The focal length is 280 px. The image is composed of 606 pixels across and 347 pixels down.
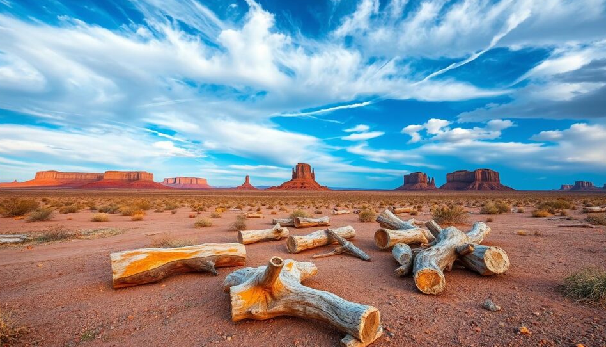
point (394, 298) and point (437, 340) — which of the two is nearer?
point (437, 340)

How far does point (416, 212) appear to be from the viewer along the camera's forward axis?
18.5 metres

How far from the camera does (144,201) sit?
2595 cm

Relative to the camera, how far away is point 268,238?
9244 millimetres

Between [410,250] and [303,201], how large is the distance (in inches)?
1135

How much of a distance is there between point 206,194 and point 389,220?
58.2 meters

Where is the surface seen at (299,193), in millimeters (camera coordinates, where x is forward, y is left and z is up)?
(75755, 1053, -5617)

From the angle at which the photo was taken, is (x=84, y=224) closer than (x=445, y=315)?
No

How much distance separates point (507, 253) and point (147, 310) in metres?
8.09

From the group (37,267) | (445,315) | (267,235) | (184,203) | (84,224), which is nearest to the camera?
(445,315)

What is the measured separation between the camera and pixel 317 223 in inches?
469

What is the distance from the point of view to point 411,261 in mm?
5735

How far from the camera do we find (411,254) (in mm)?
5948

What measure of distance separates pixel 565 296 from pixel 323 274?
12.9 ft

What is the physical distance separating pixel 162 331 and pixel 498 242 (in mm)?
8962

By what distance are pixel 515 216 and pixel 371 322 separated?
16730 millimetres

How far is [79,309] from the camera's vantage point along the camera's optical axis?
4267mm

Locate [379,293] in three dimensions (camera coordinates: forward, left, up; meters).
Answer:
(4.81, -1.31, -2.07)

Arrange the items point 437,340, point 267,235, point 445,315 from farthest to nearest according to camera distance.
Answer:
point 267,235 > point 445,315 > point 437,340

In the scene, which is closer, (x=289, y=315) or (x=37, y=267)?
(x=289, y=315)

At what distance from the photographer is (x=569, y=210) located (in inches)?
726

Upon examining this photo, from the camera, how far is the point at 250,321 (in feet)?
12.8

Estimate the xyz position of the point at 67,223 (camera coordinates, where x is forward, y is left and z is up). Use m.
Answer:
(13.92, 11.97, -2.54)
